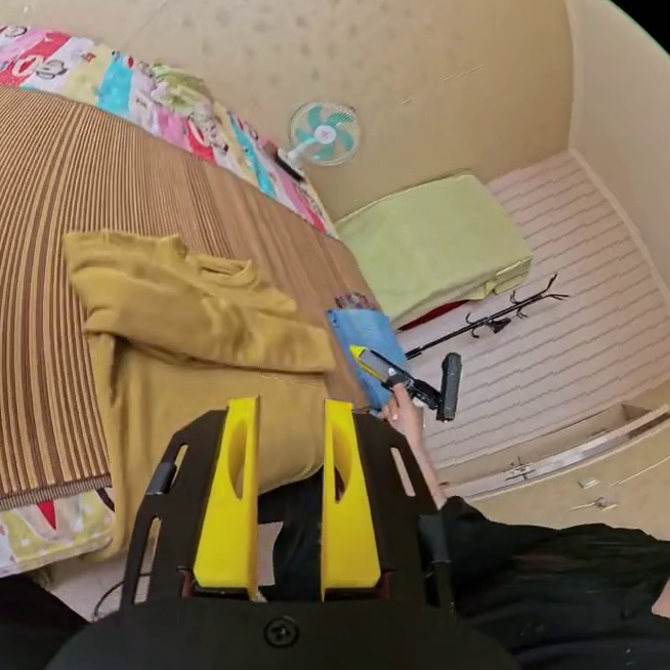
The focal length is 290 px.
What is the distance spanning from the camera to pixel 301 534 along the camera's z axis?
57.5 cm

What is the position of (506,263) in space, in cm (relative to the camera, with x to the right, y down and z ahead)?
(149.8, -68.5, 235.2)

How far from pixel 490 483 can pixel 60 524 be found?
94.28 inches

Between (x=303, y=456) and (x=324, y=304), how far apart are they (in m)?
0.616

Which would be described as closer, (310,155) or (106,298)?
(106,298)

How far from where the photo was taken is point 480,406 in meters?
2.710

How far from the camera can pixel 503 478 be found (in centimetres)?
177.9

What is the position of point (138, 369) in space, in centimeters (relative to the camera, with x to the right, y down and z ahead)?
(-27.1, 3.6, 34.4)

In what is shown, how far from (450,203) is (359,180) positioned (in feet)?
2.830

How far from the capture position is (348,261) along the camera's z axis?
1.615 meters

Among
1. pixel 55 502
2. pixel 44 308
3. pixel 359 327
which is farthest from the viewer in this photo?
pixel 359 327

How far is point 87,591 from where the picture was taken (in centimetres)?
43.5

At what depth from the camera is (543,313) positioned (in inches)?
100.07

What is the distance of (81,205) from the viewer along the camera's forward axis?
39.6 cm

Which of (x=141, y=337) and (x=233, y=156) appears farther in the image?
(x=233, y=156)

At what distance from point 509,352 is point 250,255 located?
2717 millimetres

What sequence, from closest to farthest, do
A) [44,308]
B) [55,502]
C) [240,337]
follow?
[55,502] → [44,308] → [240,337]

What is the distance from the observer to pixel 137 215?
516 mm

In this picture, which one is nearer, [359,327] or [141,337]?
[141,337]

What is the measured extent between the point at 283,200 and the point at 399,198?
1.736 metres

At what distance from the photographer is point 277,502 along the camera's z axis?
68.7 cm

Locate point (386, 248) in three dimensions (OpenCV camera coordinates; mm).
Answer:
(479, -802, 2666)

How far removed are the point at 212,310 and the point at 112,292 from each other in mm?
207
